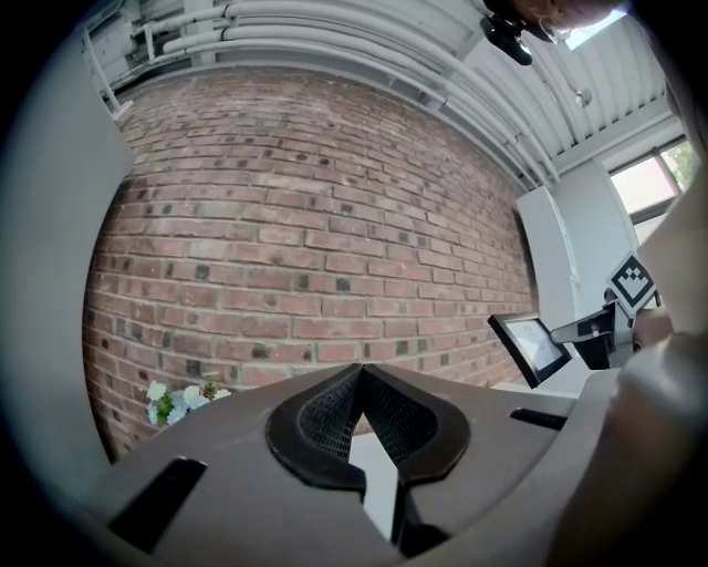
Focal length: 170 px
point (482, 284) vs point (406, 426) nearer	point (406, 426)
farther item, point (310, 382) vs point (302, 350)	point (302, 350)
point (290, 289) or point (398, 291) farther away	point (398, 291)
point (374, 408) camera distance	9 cm
